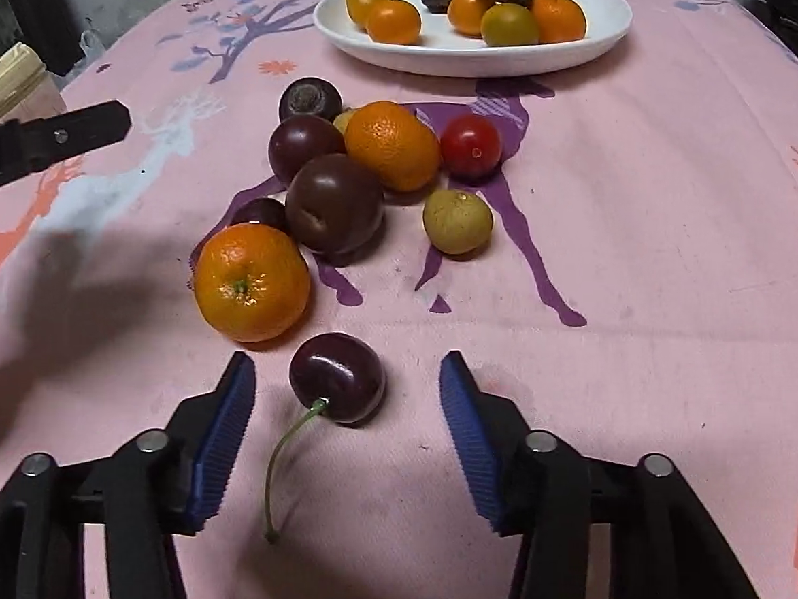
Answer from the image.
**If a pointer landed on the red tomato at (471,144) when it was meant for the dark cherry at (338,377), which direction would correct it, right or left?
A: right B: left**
B

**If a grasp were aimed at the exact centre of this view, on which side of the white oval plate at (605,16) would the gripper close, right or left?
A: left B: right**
A

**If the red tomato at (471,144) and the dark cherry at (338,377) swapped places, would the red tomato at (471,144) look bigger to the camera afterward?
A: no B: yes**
B

